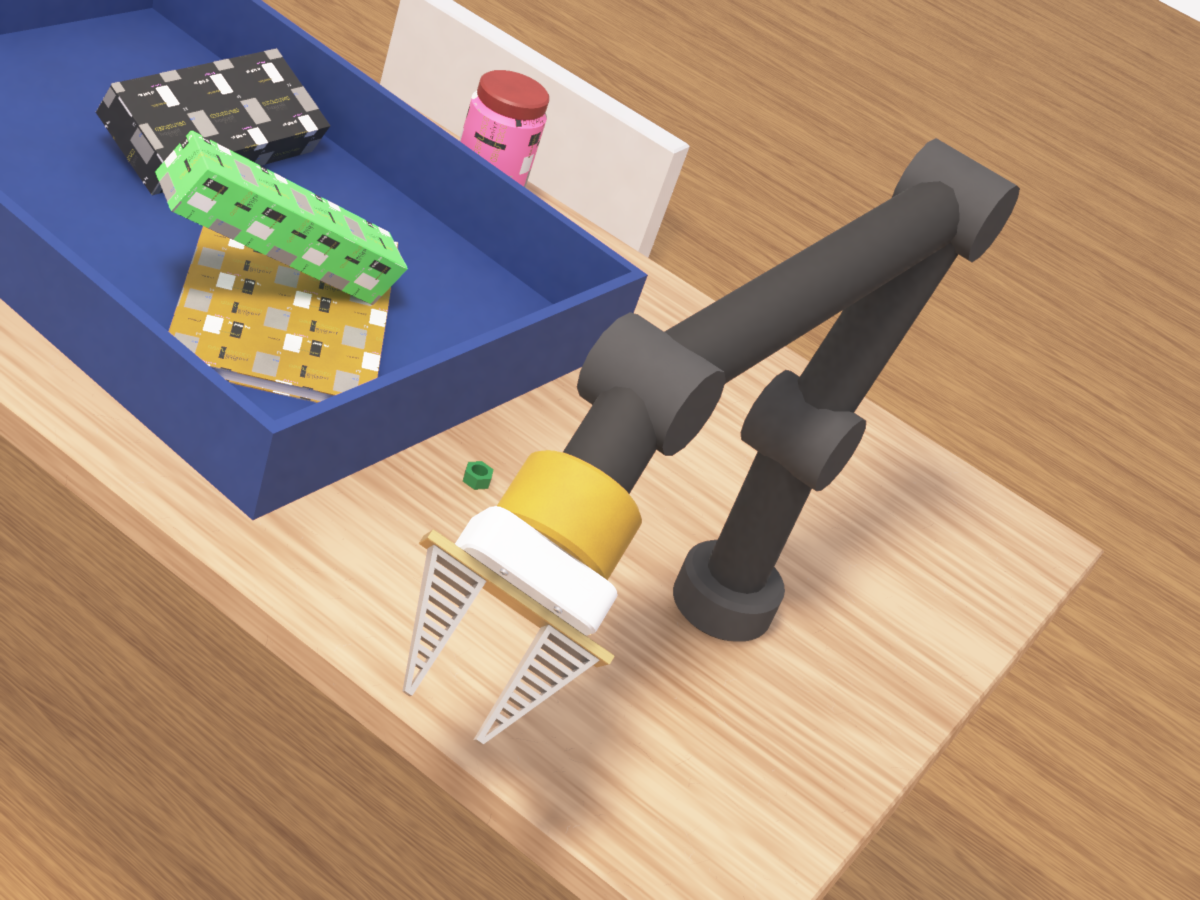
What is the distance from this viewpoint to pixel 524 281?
1.464m

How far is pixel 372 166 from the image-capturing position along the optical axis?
1531mm

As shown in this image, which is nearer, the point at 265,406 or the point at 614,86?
the point at 265,406

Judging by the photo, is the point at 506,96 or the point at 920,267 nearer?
the point at 920,267

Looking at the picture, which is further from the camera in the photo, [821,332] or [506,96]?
[821,332]

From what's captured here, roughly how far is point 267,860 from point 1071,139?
302.9cm

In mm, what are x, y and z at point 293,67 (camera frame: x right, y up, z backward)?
(-273, 341, -1552)

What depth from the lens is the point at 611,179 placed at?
9.773 feet

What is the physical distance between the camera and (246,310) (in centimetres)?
130.0

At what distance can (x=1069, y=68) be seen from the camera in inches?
182.57

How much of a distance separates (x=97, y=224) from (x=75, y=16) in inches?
12.96

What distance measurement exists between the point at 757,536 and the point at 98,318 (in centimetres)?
46.8

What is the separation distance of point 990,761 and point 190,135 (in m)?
1.597

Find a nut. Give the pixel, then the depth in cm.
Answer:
(478, 475), 123.6 cm

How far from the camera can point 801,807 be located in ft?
3.583

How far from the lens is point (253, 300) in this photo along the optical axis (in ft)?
4.306

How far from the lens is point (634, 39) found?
12.959ft

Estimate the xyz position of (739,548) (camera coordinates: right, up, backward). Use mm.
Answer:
(93, -66, -1162)
